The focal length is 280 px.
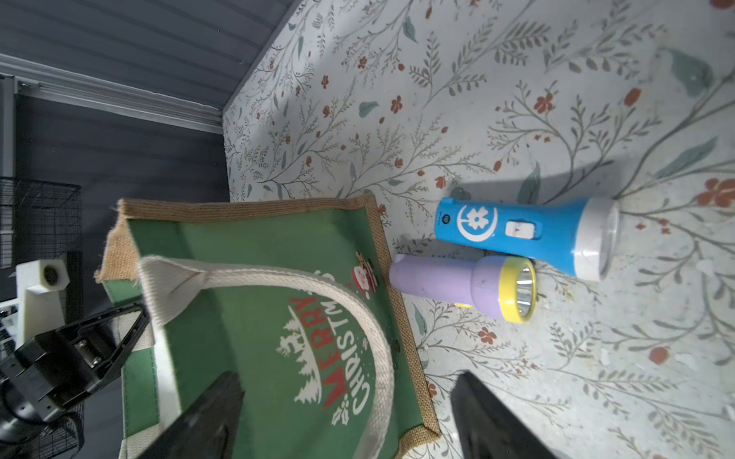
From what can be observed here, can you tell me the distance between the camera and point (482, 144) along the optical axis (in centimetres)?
24.7

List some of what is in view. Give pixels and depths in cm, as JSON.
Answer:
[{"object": "blue flashlight", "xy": [519, 234], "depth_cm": 19.6}]

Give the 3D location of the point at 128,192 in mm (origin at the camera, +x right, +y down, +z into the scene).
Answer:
(-525, -75, 575)

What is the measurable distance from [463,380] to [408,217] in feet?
0.71

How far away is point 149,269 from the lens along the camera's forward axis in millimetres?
137

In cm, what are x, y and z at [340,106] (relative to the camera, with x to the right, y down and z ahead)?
(-3.8, -15.3, 36.8)

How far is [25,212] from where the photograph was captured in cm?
45.8

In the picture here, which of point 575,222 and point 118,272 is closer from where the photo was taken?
point 575,222

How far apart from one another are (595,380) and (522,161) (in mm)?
154

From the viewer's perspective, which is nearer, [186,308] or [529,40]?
[186,308]

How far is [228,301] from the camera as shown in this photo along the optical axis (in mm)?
165

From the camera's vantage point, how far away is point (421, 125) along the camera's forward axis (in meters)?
0.29

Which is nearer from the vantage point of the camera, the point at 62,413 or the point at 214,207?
the point at 214,207

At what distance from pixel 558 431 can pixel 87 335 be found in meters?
0.42

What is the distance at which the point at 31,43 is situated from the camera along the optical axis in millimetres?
438

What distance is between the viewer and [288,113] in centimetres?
45.9

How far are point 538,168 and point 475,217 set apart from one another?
58 millimetres

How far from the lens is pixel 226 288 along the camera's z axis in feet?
0.55
